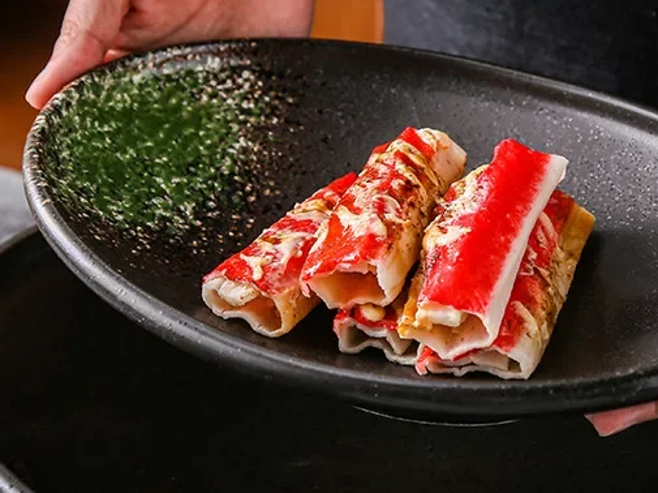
I'm about to grab the red and white seafood roll at pixel (477, 249). How wide is it? I need it in m. Roughly is fine.
Answer:
0.03 metres
How far are the red and white seafood roll at pixel (477, 249) and the oval black plate at pixel (391, 488) from each other? I need it in m. Roughly is fine.
Answer:
0.08 metres
What's the depth to the red and white seafood roll at pixel (477, 249)? I need it in m. Roughly is fine.
Answer:
0.71 metres
